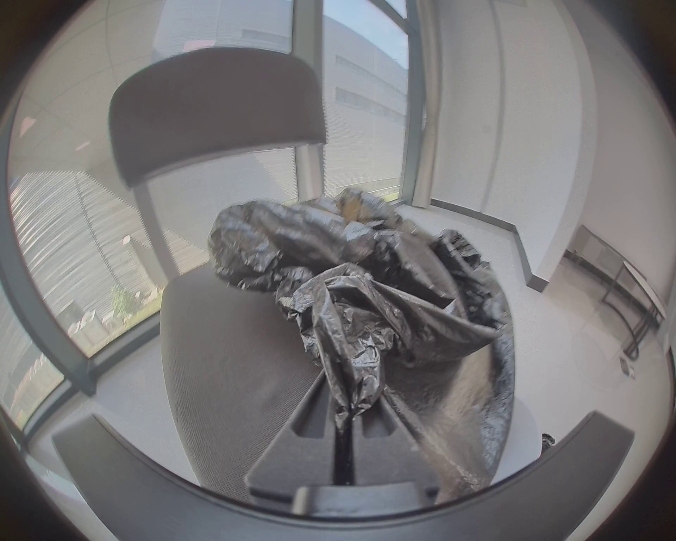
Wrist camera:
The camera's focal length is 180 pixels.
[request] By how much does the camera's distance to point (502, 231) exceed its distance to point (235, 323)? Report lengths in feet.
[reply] Approx. 4.5 ft
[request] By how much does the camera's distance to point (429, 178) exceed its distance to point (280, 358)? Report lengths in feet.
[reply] Approx. 5.3 ft
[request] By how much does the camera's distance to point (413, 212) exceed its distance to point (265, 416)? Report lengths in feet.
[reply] Approx. 5.6 ft
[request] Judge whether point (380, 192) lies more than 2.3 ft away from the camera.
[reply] Yes
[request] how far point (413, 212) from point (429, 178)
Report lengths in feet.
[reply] Approx. 1.5 ft
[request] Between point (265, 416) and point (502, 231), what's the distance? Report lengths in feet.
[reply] Approx. 8.0 ft
